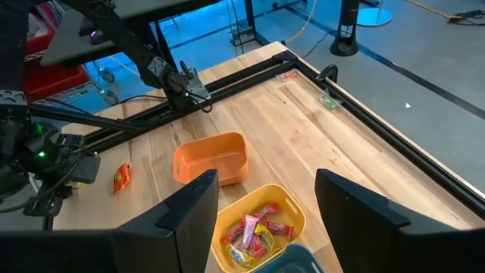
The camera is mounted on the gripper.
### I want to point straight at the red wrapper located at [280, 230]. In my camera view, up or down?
Down

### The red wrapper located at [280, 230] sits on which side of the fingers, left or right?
Right

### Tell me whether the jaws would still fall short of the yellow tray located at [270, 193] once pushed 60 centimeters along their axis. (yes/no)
No

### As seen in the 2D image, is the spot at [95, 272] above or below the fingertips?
Below

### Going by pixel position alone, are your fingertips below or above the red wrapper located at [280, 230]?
Above

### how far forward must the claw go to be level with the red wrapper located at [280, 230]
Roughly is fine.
25 centimeters

